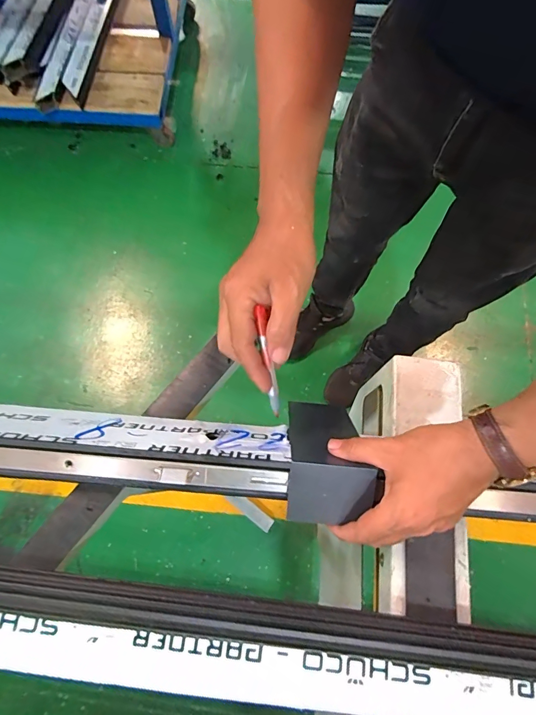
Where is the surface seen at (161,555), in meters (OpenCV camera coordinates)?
(-0.308, 0.570, 1.105)

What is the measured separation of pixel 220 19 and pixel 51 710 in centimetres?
250.5

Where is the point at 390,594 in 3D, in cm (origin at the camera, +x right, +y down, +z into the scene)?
(13.1, 25.2, 40.9)

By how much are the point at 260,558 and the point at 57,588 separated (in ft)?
2.659

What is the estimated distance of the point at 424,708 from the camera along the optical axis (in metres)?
0.327

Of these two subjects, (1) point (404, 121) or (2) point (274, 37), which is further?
(1) point (404, 121)

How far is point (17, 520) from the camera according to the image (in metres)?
1.133

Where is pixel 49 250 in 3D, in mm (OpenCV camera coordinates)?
(-762, -373, 1338)

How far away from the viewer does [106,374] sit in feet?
4.073

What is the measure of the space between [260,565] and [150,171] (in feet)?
4.602

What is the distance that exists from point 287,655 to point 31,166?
5.675ft

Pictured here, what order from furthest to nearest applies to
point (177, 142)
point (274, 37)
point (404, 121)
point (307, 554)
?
1. point (177, 142)
2. point (307, 554)
3. point (404, 121)
4. point (274, 37)

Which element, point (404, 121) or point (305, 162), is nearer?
point (305, 162)

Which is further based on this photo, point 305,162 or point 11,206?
point 11,206

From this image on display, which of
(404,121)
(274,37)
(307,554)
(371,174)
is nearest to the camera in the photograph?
(274,37)

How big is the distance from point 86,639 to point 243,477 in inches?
7.80

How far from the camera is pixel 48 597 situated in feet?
1.236

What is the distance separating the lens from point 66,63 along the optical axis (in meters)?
1.284

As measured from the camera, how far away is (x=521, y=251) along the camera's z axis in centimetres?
52.7

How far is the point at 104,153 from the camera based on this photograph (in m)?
1.475

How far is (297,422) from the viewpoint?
117.4 cm

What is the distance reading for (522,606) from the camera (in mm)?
1078

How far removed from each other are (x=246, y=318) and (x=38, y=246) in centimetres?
133.2
